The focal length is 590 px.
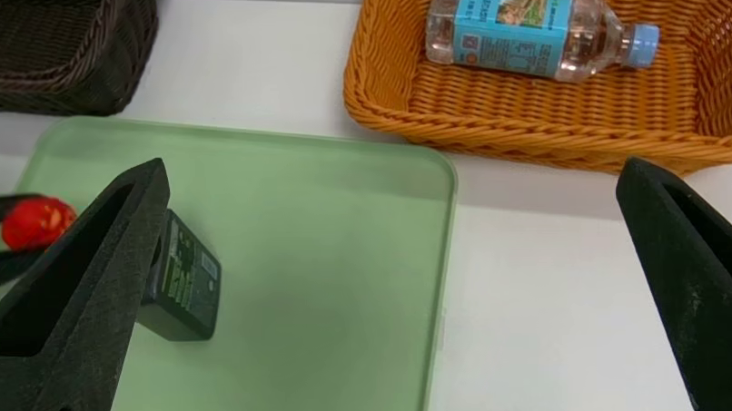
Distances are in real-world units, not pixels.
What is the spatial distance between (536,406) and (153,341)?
27.8 centimetres

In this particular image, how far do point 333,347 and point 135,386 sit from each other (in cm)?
14.9

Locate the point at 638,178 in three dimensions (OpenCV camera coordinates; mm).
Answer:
(47, -5, 104)

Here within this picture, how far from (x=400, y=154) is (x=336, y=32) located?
0.16 meters

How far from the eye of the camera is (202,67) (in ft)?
1.85

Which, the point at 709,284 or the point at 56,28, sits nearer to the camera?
the point at 709,284

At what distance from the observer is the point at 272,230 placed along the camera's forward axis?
0.47 metres

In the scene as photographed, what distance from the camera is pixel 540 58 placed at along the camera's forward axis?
467mm

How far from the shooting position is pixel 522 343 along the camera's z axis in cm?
41.1

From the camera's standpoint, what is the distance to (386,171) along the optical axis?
0.48 m

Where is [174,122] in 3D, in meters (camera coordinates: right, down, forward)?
(-0.172, -0.074, 0.520)

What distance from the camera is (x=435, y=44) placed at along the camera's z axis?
489 mm

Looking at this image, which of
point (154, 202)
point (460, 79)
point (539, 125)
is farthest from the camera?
point (460, 79)

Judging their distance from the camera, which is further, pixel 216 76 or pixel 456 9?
pixel 216 76

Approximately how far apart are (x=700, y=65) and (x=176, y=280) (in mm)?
431

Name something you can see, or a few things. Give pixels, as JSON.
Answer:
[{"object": "orange basket", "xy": [570, 149]}]

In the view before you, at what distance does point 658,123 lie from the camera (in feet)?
1.53

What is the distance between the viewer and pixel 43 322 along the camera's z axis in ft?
0.26
